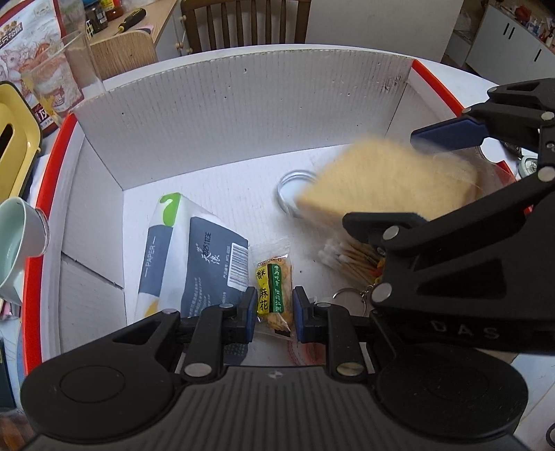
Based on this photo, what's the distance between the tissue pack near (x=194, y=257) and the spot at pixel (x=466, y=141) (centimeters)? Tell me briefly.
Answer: The distance from the tissue pack near (x=194, y=257) to the spot at pixel (x=466, y=141) is 17.3 centimeters.
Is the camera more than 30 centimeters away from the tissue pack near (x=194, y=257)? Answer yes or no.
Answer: no
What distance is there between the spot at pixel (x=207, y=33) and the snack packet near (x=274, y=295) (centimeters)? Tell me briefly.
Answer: Going straight from the spot at pixel (x=207, y=33) to the snack packet near (x=274, y=295) covers 99.3 centimeters.
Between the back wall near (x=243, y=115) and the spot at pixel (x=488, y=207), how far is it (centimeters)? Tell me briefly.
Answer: From the spot at pixel (x=488, y=207) to the back wall near (x=243, y=115) it is 18.1 centimeters.
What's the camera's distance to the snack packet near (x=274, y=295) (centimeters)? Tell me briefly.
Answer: The snack packet near (x=274, y=295) sits 14.8 centimeters from the camera.
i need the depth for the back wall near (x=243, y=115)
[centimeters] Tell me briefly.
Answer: From the lens, the back wall near (x=243, y=115) is about 19.1 centimeters away.
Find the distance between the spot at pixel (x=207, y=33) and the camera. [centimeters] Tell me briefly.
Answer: In camera coordinates, the spot at pixel (x=207, y=33) has a depth of 73.1 centimeters.
